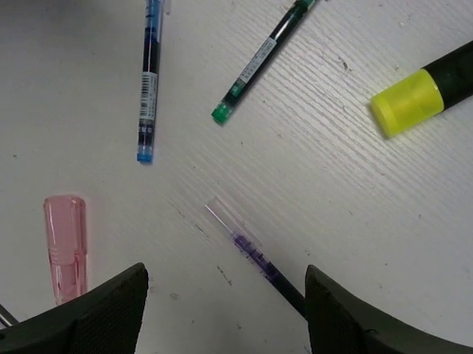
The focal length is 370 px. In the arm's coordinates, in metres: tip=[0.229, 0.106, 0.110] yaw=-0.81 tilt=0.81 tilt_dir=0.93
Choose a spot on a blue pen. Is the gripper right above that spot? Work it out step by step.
Blue pen: at (148, 93)
Going straight down, the gripper lands at: (257, 242)
Error right in the picture ≈ -0.072 m
Error up in the picture ≈ 0.097 m
Picture right, in the arm's axes = (cos(yaw), sin(yaw)) = (cos(-0.81), sin(-0.81)) = (0.689, -0.724)
Picture up, in the arm's axes = (-sin(yaw), cos(yaw)) = (0.724, 0.689)
Move = error right × picture right + error up × picture up = -0.072 × (0.689, -0.724) + 0.097 × (0.724, 0.689) = (0.021, 0.119) m
Target = tip + move = (0.229, 0.106) + (0.021, 0.119) = (0.250, 0.225) m
Length of the move = √(0.021² + 0.119²) = 0.121 m
Lined up (within 0.02 m)? 0.121 ≥ 0.02, so no
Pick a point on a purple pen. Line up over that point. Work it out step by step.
Purple pen: at (243, 239)
Going straight down, the gripper lands at: (257, 242)
Error right in the picture ≈ -0.009 m
Error up in the picture ≈ 0.002 m
Picture right, in the arm's axes = (cos(yaw), sin(yaw)) = (cos(-0.81), sin(-0.81)) = (0.689, -0.724)
Picture up, in the arm's axes = (-sin(yaw), cos(yaw)) = (0.724, 0.689)
Move = error right × picture right + error up × picture up = -0.009 × (0.689, -0.724) + 0.002 × (0.724, 0.689) = (-0.005, 0.008) m
Target = tip + move = (0.229, 0.106) + (-0.005, 0.008) = (0.224, 0.114) m
Length of the move = √((-0.005)² + 0.008²) = 0.009 m
Already lined up (within 0.02 m)? 0.009 < 0.02, so yes
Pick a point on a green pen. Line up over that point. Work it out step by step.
Green pen: at (276, 38)
Going straight down, the gripper lands at: (257, 242)
Error right in the picture ≈ 0.011 m
Error up in the picture ≈ 0.126 m
Picture right, in the arm's axes = (cos(yaw), sin(yaw)) = (cos(-0.81), sin(-0.81)) = (0.689, -0.724)
Picture up, in the arm's axes = (-sin(yaw), cos(yaw)) = (0.724, 0.689)
Move = error right × picture right + error up × picture up = 0.011 × (0.689, -0.724) + 0.126 × (0.724, 0.689) = (0.099, 0.079) m
Target = tip + move = (0.229, 0.106) + (0.099, 0.079) = (0.328, 0.185) m
Length of the move = √(0.099² + 0.079²) = 0.127 m
Already lined up (within 0.02 m)? 0.127 ≥ 0.02, so no
